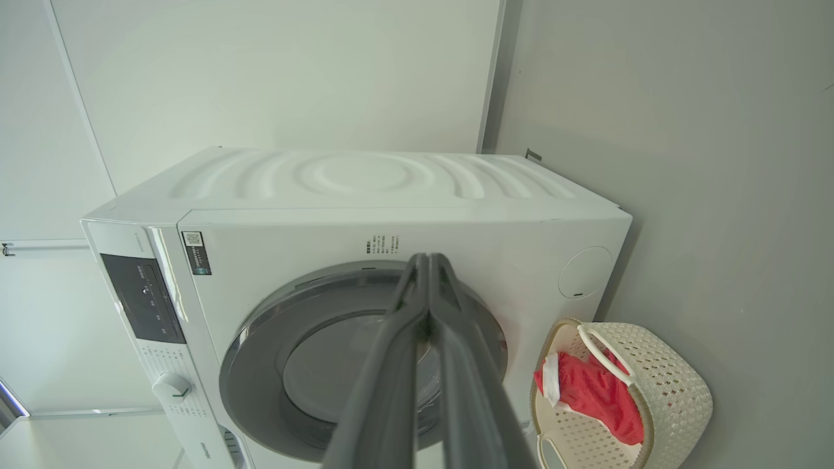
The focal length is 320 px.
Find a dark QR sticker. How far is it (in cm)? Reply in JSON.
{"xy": [196, 253], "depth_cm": 41.6}
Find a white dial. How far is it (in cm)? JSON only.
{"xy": [171, 387], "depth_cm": 50.0}
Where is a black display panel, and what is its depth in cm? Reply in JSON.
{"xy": [141, 298], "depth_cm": 43.8}
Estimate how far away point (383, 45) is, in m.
0.849
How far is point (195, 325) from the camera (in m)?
0.466
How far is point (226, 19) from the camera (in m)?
0.780
